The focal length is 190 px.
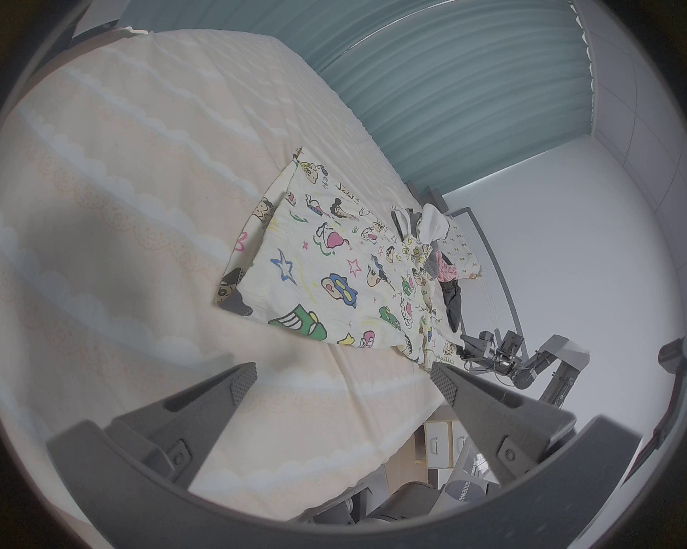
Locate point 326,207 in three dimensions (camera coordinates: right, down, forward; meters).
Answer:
(-0.024, -0.095, 0.256)

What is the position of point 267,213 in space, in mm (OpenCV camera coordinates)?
(-73, -59, 167)

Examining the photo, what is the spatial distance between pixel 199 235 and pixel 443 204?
215.5 centimetres

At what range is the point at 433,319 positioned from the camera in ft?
1.60

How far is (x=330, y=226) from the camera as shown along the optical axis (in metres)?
0.21

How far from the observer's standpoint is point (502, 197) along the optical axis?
1.39 m

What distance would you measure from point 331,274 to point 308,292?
5.6cm

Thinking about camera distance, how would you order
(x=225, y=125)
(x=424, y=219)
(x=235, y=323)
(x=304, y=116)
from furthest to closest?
(x=424, y=219) → (x=304, y=116) → (x=225, y=125) → (x=235, y=323)

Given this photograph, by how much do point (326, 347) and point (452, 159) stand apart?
6.588 feet

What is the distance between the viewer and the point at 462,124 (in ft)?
3.55

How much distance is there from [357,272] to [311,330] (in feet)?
0.42

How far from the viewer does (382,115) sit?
1.09 meters

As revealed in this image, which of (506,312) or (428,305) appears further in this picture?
(506,312)

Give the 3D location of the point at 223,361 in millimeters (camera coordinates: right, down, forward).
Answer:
(-76, 56, 99)

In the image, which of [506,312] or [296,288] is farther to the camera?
[506,312]

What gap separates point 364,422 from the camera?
0.571ft

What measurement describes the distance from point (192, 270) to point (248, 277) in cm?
5.2

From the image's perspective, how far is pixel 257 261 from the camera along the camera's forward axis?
0.10m

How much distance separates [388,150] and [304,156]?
1.49m

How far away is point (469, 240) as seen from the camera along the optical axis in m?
1.48

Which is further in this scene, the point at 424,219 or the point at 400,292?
the point at 424,219

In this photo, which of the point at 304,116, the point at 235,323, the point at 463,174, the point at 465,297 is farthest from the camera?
the point at 463,174

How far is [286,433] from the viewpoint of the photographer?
109 millimetres
